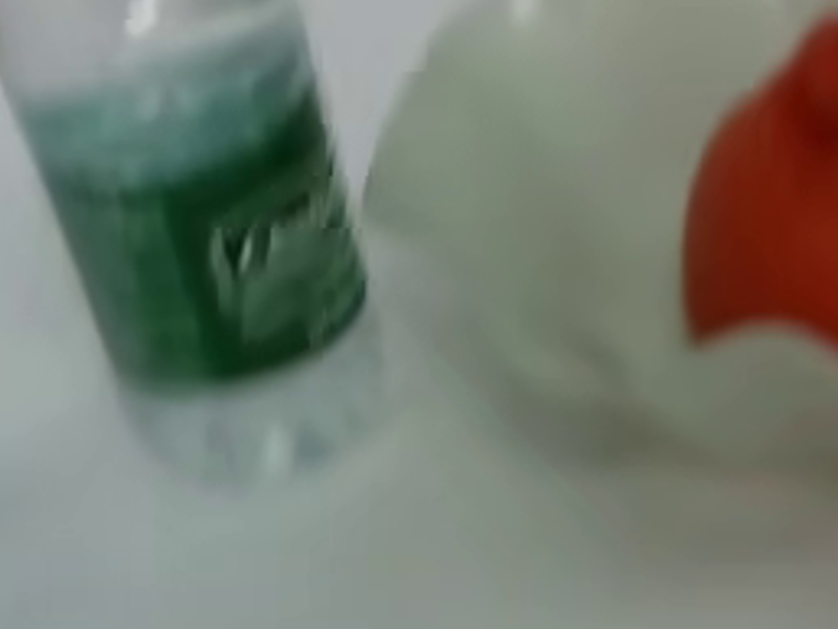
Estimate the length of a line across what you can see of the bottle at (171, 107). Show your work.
Actual span ≈ 5.6 cm
Opposite edges: (30, 143), (315, 71)
Apparent span = √((315 − 30)² + (143 − 71)²) = 294 px
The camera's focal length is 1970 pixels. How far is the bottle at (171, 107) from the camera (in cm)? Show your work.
Distance from the camera = focal length × actual span ÷ apparent span = 1970 × 5.6 ÷ 294 = 37.5 cm
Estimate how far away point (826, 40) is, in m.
0.369
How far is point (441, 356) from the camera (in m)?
0.444
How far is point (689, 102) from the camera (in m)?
0.455
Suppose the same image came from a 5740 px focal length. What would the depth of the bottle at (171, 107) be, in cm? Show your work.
Distance from the camera = focal length × actual span ÷ apparent span = 5740 × 5.6 ÷ 294 = 109.3 cm
